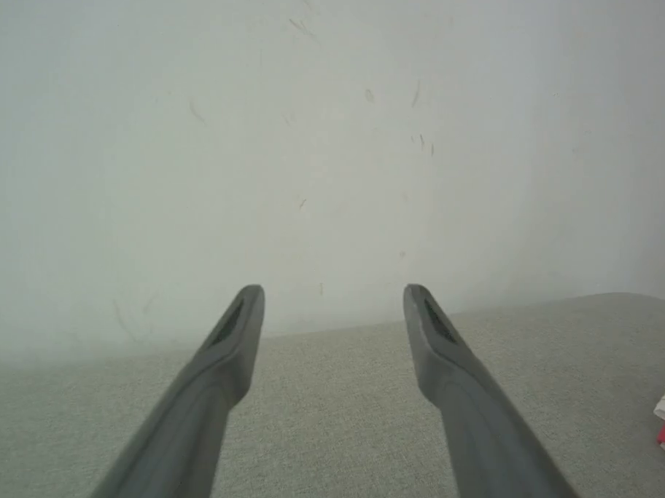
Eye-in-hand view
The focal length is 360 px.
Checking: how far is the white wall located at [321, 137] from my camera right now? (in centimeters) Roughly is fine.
46 centimeters

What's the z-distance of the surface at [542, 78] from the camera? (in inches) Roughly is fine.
20 inches

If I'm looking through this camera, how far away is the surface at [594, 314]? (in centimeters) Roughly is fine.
45 centimeters

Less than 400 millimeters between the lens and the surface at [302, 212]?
no

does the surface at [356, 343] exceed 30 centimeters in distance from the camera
yes

